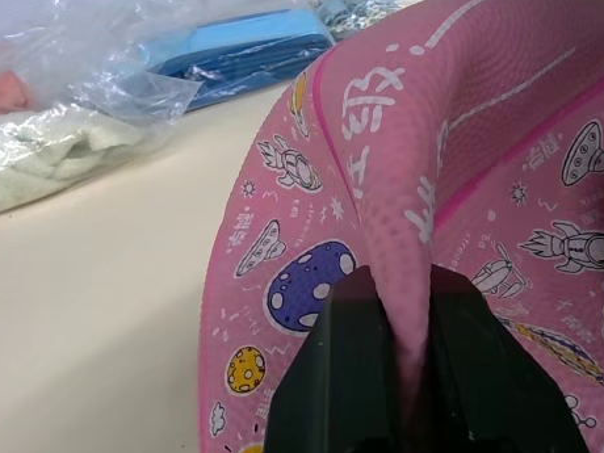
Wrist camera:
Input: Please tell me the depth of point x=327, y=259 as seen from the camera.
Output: roughly 11.8cm
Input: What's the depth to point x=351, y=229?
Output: roughly 11.8cm
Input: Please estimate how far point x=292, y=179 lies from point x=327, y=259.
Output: roughly 2.5cm
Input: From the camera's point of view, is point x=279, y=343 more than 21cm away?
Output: nope
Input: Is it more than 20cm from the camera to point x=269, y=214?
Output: nope
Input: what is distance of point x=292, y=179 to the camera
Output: roughly 13.2cm
